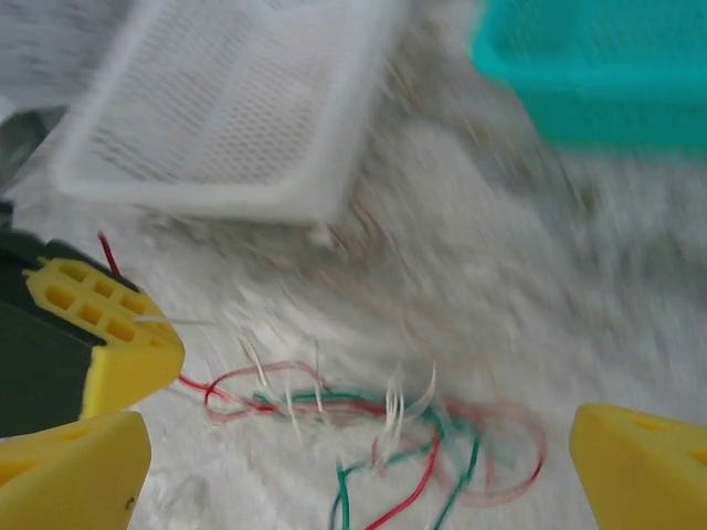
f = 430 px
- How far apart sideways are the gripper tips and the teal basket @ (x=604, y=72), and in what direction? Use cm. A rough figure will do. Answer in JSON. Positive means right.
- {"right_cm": 12}
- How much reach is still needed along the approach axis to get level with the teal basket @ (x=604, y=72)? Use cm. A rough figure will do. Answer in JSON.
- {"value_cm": 16}
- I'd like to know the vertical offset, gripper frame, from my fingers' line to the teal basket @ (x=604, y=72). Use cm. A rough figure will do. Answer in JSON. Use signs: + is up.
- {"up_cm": 7}
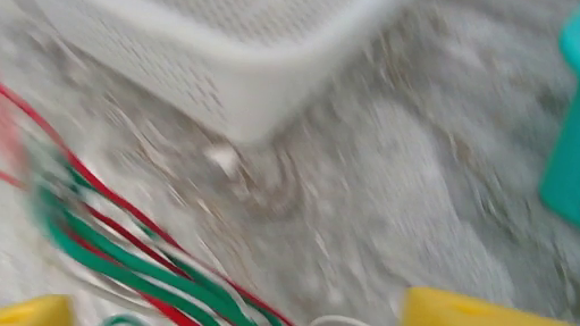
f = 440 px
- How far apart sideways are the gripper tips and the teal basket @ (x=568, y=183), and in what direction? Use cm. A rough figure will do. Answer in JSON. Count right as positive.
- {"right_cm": 17}
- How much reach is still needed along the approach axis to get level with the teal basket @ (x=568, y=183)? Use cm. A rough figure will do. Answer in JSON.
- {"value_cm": 13}
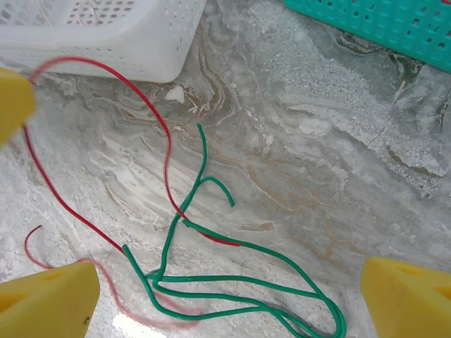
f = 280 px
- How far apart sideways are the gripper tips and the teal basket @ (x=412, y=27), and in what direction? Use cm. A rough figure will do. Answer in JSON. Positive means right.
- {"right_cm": 12}
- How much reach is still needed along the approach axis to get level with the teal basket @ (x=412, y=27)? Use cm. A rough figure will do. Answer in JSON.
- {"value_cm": 13}
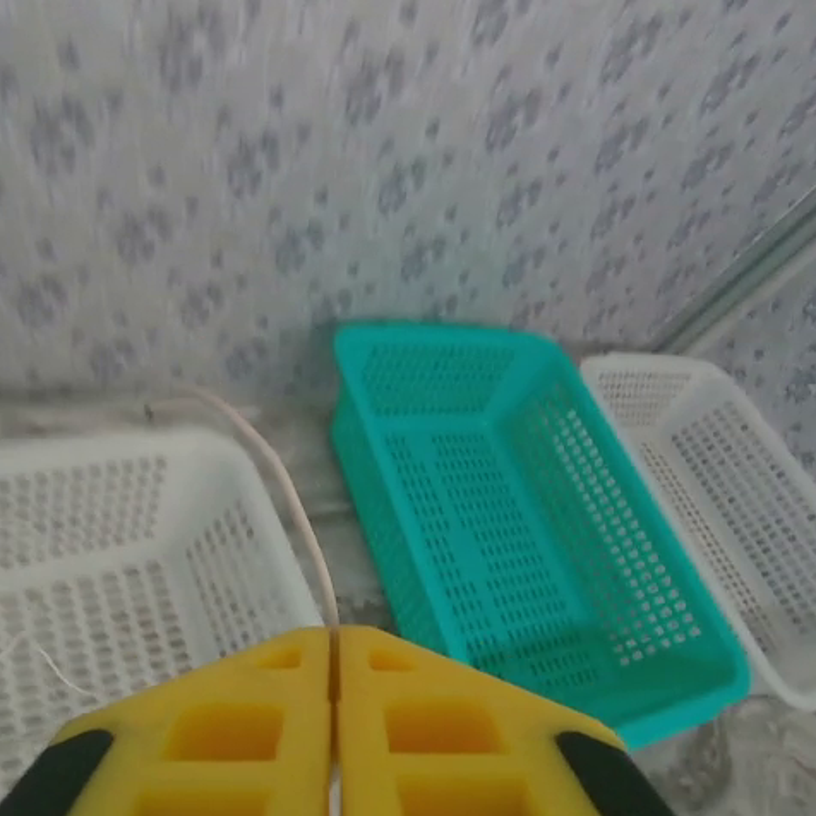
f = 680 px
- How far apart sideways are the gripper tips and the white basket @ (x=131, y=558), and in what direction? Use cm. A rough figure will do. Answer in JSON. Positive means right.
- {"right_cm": -14}
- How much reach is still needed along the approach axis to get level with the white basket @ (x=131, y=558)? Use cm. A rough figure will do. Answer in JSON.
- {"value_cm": 31}
